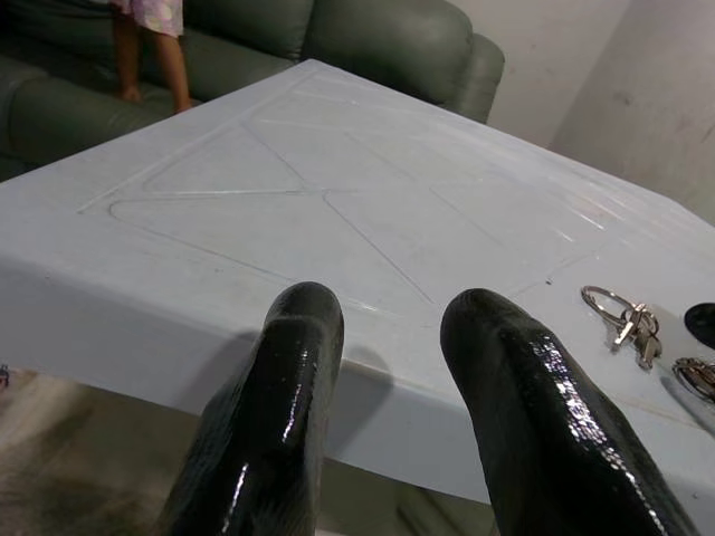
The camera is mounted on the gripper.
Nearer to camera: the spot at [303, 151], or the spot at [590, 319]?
The spot at [590, 319]

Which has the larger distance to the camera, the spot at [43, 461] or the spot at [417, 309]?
The spot at [43, 461]

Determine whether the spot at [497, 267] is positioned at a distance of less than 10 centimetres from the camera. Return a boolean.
False

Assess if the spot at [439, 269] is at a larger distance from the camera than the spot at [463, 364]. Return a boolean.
True

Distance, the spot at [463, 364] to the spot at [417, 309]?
Roughly 8.7 centimetres

